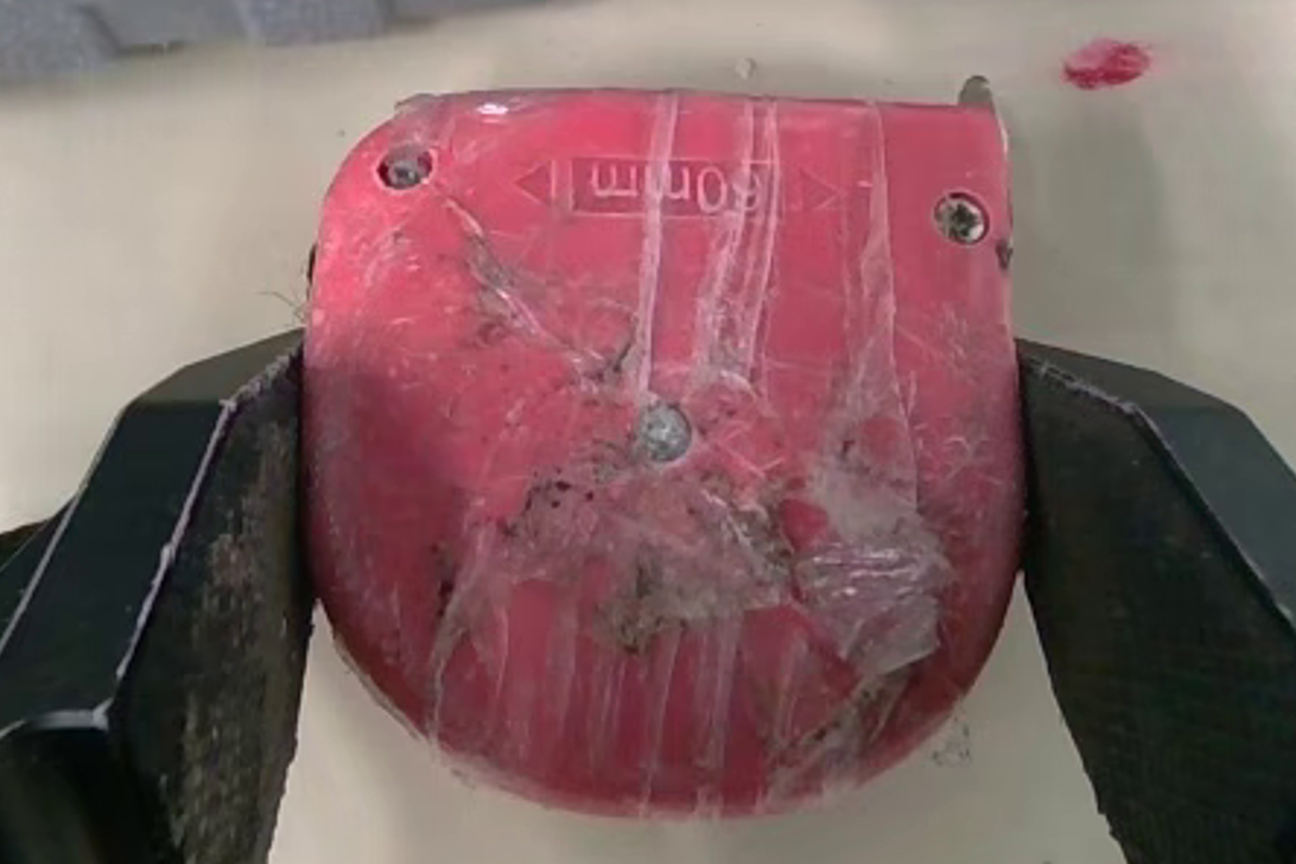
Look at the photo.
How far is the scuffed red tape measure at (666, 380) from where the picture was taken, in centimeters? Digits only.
8.7
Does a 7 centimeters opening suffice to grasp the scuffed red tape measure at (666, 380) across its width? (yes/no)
Yes
